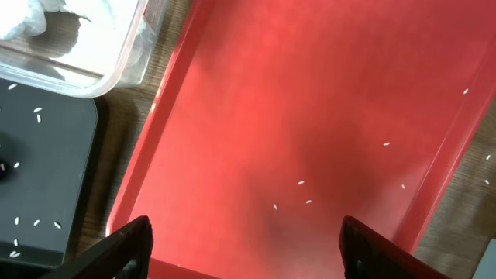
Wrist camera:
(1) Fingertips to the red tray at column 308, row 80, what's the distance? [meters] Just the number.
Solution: 0.179
